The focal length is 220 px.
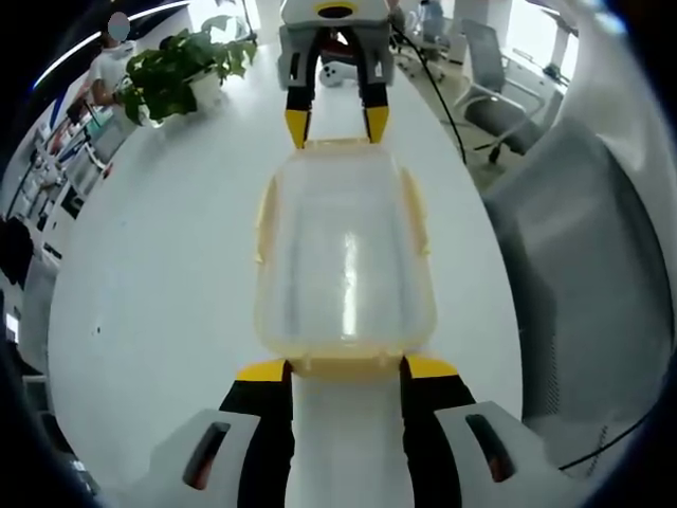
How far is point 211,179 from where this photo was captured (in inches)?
11.31

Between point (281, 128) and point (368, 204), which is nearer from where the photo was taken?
point (368, 204)

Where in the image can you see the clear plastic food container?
(344,259)

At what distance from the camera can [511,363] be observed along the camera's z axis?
0.511ft

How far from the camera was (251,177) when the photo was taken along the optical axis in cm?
27.9

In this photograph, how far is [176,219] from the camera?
25.8cm

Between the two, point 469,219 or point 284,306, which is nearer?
point 284,306

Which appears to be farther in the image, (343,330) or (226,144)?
(226,144)

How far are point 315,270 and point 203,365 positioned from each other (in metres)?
0.153

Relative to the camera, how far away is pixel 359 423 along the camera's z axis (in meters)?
0.148

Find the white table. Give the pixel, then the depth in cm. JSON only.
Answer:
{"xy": [159, 275], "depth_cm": 21.9}

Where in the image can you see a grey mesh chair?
(577,275)

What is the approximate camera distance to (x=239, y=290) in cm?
20.6

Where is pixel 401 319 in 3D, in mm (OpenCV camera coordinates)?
(50, 56, 185)

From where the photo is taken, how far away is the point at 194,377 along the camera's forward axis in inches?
6.50

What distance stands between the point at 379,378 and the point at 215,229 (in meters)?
0.243

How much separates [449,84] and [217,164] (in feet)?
10.158

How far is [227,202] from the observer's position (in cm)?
26.1

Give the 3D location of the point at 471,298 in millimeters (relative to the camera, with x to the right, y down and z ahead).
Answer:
(123, 43, 190)

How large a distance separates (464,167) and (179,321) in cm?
41.3
